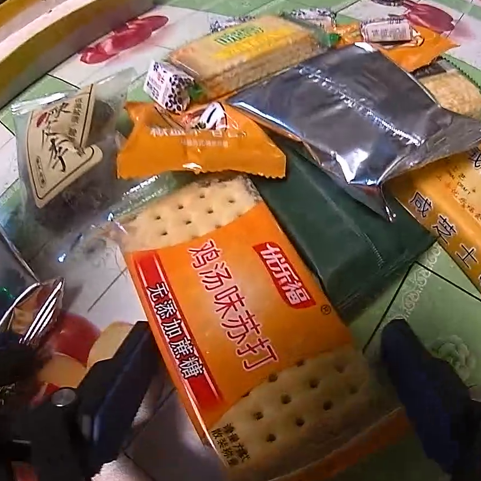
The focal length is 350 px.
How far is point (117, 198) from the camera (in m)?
0.136
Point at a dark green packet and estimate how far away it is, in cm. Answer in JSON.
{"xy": [352, 250], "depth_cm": 12.9}
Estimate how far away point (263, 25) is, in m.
0.203
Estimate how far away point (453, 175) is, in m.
0.133
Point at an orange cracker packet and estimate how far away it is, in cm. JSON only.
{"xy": [208, 138], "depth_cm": 13.1}
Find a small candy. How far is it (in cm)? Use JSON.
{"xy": [167, 85], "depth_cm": 17.0}
